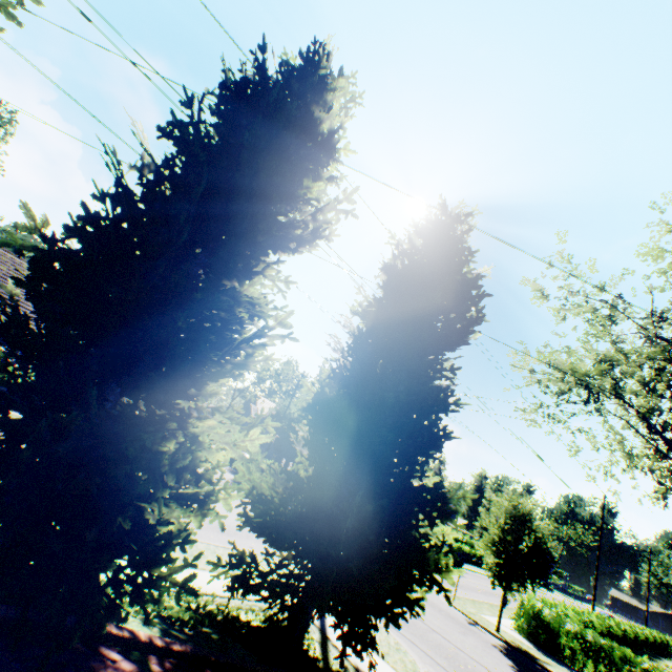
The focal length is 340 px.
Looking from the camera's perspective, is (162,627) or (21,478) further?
(162,627)

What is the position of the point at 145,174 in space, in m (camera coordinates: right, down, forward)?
(-3.26, -2.75, 5.74)

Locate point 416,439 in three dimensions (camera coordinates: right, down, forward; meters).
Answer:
(1.87, 2.41, 7.82)

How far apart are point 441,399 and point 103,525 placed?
19.4 ft

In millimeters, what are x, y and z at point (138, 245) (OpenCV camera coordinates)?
(-2757, -1265, 4680)

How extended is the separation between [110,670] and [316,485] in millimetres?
3456

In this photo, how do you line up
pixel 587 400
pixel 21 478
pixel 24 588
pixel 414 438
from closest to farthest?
1. pixel 21 478
2. pixel 24 588
3. pixel 414 438
4. pixel 587 400

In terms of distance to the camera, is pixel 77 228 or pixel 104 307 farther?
pixel 77 228

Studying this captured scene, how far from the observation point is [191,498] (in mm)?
4988

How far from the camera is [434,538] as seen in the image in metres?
7.90

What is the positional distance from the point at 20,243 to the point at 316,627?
1001 centimetres

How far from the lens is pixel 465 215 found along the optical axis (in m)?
10.4

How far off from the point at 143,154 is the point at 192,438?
16.0ft

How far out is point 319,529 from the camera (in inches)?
271

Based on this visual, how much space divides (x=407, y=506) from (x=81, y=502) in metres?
5.58

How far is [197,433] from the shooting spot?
15.6 feet

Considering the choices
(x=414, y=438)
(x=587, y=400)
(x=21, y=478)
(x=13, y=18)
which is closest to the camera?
(x=21, y=478)

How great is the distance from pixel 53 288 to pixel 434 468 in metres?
46.6

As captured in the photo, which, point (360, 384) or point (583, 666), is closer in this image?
point (360, 384)

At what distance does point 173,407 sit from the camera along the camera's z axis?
5.57 meters

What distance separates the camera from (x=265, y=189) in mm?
5137

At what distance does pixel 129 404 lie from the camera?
5309mm

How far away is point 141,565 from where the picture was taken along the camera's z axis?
3.89m
